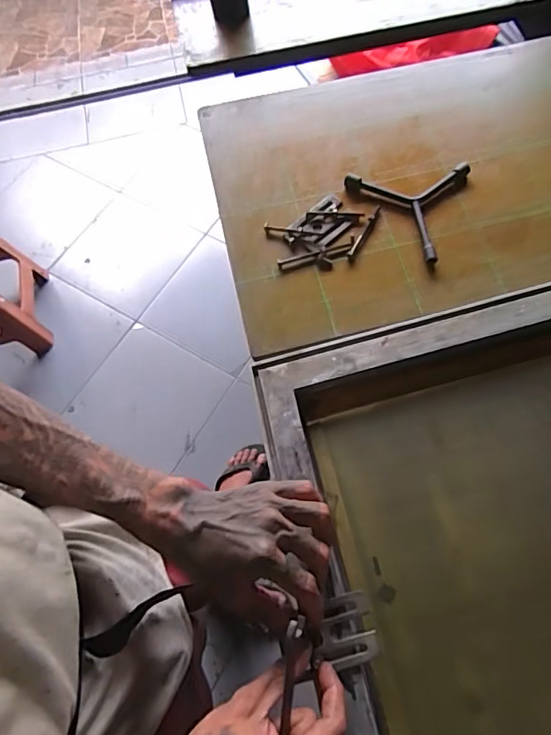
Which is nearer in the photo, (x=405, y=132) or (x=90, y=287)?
(x=405, y=132)

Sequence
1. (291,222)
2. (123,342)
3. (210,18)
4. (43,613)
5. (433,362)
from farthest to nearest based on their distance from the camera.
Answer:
1. (123,342)
2. (210,18)
3. (291,222)
4. (433,362)
5. (43,613)

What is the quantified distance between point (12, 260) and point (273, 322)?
52.22 inches

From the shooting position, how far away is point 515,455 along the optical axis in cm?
46.0

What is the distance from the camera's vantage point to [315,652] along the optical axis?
1.359 feet

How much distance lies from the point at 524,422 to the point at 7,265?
61.64 inches

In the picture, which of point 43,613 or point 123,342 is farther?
point 123,342

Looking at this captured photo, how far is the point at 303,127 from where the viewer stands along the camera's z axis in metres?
0.668

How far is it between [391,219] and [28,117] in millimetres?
1902

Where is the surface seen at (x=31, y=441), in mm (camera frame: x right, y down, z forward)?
(-179, 53, 381)

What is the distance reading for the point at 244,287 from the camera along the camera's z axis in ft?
1.810

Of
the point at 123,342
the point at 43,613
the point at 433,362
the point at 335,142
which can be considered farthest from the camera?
the point at 123,342

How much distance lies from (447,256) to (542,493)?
273 millimetres

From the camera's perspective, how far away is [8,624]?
29.3cm

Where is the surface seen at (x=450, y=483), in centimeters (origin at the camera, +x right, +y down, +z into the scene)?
(17.0, 11.0, 46.0)

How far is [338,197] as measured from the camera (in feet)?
1.955

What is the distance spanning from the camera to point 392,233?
0.570 m

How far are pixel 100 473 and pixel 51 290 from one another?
4.676 feet

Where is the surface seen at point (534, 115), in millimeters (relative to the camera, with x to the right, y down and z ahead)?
(355, -345, 613)

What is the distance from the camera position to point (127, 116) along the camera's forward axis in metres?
1.891

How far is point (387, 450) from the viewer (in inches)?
18.97

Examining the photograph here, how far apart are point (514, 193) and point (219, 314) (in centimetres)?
111.9

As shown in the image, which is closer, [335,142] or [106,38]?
[335,142]
